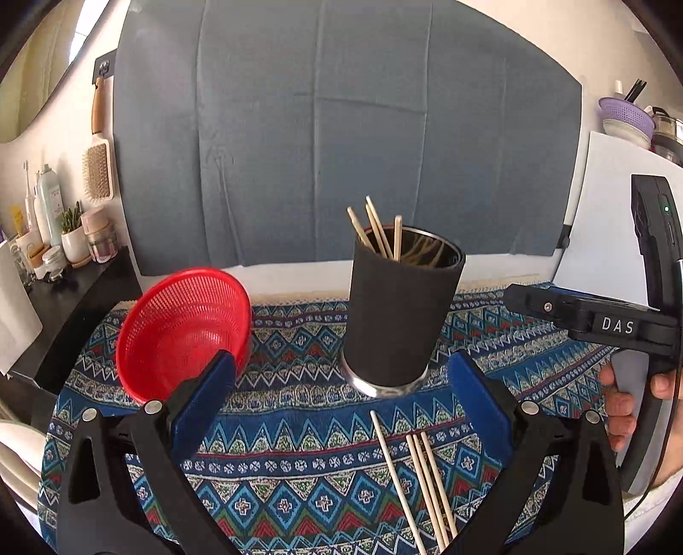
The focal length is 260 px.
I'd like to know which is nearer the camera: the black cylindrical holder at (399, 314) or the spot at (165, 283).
black cylindrical holder at (399, 314)
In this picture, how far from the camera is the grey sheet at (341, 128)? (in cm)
39.2
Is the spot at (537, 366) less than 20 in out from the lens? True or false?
true
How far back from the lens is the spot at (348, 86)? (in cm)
35.4
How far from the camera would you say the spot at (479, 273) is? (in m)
0.622
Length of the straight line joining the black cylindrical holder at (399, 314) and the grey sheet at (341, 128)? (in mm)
334
